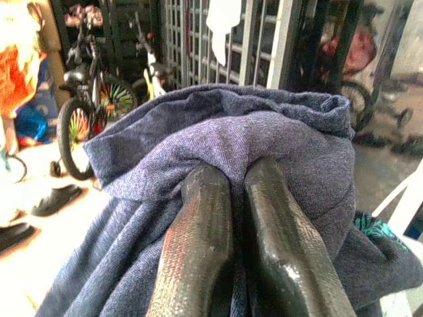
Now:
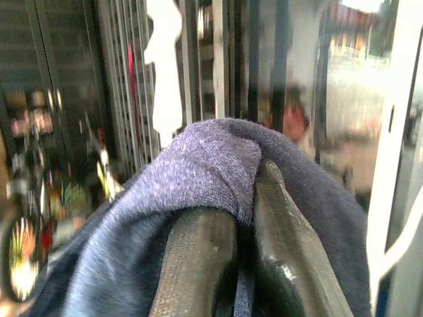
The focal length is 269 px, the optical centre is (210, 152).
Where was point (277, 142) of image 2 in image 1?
moved
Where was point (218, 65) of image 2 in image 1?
out of view
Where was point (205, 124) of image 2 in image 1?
moved
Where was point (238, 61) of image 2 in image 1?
out of view
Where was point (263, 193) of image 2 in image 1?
on the gripper
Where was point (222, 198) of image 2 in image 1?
moved
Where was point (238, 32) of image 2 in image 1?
out of view
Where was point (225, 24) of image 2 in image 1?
out of view
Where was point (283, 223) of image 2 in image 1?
on the gripper
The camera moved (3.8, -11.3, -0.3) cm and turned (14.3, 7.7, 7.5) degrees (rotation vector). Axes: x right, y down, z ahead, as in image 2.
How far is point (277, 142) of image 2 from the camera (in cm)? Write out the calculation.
Match in image 1: it moved, so can't triangulate
Estimated depth ≈ 10.2 cm
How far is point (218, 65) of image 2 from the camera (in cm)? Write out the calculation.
Match in image 1: out of view, so can't triangulate
Estimated depth ≈ 96.3 cm
